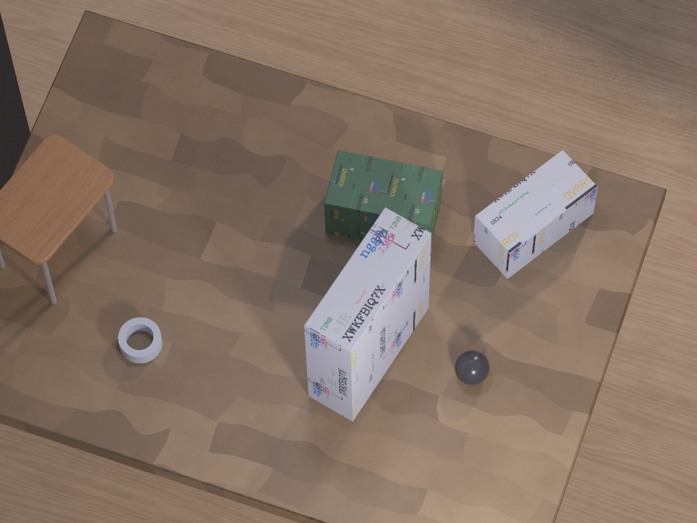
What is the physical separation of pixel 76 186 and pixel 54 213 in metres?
0.04

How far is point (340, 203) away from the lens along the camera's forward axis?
10.505 ft

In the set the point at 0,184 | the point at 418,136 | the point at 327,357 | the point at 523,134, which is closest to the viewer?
the point at 327,357

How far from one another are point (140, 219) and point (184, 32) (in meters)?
0.86

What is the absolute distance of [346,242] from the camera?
3.27 m

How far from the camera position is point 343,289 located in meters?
3.02

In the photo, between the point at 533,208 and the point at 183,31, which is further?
the point at 183,31

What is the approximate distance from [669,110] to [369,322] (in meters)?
1.16

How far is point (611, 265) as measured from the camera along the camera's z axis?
10.678 ft

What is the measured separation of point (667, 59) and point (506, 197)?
3.046ft

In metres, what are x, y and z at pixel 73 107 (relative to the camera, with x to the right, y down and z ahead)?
(-0.327, -0.183, 3.347)

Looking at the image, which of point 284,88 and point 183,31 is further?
point 183,31

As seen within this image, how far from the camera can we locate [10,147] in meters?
3.74

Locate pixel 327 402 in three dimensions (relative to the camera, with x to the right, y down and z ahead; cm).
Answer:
(-2.3, 15.9, 317.2)

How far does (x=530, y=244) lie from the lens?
10.527 feet

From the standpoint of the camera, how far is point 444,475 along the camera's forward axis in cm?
315.0

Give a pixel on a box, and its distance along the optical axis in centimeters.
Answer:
(368, 314), 300.8 centimeters

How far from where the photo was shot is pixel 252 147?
130.81 inches
